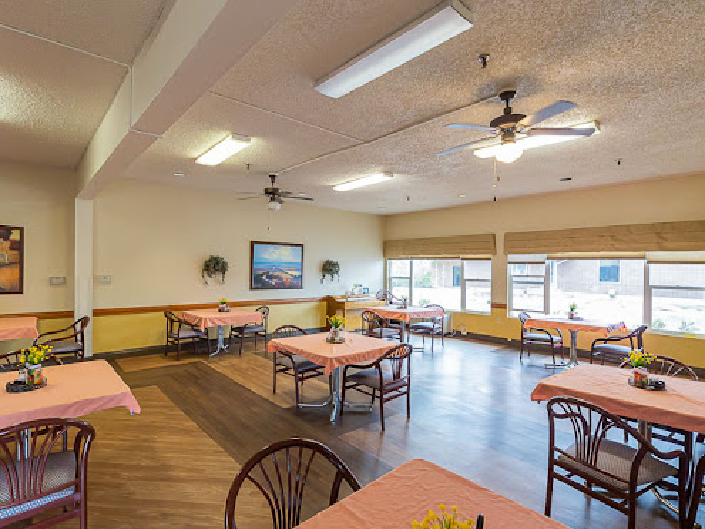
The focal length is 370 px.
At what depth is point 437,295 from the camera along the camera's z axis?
29.0 feet

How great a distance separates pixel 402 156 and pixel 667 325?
16.0 feet

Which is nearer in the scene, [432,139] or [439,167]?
[432,139]

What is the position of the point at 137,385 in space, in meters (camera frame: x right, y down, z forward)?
(-2.68, 1.51, 4.58)

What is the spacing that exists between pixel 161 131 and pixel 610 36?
3028mm

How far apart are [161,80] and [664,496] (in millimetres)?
4137

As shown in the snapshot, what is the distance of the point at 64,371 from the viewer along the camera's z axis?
2643mm

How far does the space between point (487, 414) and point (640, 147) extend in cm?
338

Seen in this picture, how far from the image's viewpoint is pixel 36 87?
9.65 ft

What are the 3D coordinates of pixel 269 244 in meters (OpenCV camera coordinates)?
(-1.69, -0.40, 7.64)

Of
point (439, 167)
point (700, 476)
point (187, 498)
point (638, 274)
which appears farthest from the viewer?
point (638, 274)

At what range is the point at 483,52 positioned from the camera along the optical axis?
7.83 ft

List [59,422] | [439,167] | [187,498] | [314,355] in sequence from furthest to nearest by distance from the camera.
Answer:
[439,167], [314,355], [187,498], [59,422]

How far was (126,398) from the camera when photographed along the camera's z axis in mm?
2301

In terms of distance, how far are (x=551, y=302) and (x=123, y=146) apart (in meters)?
7.03

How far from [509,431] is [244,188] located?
5540mm

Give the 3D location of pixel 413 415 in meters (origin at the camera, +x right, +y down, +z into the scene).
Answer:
(0.63, 1.55, 3.80)

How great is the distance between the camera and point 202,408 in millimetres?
3895

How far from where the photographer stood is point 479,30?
85.5 inches

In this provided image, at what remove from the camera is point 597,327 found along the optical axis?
5227mm

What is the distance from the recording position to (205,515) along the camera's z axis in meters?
2.24

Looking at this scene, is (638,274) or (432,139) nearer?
(432,139)
